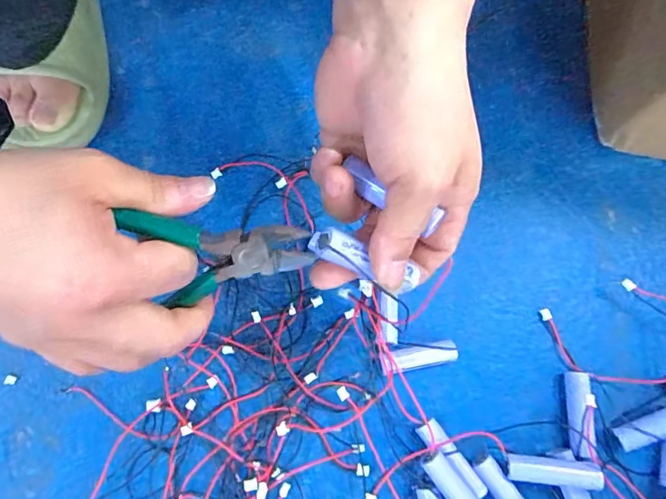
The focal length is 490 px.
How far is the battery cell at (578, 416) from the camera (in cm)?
30.6
